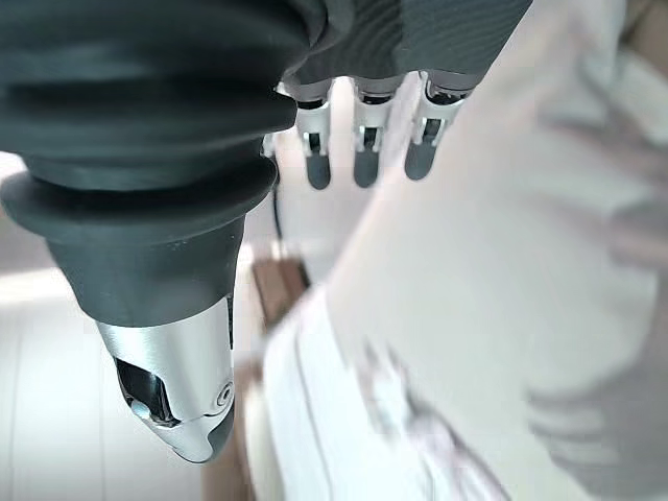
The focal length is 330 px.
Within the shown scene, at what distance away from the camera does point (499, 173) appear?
12.80 inches

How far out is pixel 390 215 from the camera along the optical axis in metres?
0.44

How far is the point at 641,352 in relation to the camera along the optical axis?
25.1 cm

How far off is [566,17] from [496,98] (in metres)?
0.11

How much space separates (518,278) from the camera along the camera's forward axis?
30.9 cm

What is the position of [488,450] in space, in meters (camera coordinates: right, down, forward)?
(0.177, 0.193, 0.340)

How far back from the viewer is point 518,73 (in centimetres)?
33.6

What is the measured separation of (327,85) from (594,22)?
1.292 feet

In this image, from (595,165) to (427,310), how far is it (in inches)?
8.35

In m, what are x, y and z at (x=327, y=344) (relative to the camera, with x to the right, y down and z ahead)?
(0.017, 0.163, 0.666)

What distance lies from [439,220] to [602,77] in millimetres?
205

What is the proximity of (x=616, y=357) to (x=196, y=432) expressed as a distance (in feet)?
1.06

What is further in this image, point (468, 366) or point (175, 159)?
point (468, 366)

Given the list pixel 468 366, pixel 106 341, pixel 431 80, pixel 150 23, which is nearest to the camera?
pixel 150 23

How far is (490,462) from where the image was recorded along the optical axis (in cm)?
34.0

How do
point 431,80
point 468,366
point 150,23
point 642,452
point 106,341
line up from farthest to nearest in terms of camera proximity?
point 468,366, point 642,452, point 431,80, point 106,341, point 150,23

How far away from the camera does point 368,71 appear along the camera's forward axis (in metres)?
0.09

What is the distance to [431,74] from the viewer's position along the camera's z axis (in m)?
0.10

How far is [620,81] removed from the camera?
1.074 ft

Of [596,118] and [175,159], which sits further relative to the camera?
[596,118]

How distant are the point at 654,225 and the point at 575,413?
17.2cm

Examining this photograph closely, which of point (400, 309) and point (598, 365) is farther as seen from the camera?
point (400, 309)

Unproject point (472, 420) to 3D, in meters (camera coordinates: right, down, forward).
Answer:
(0.165, 0.168, 0.353)
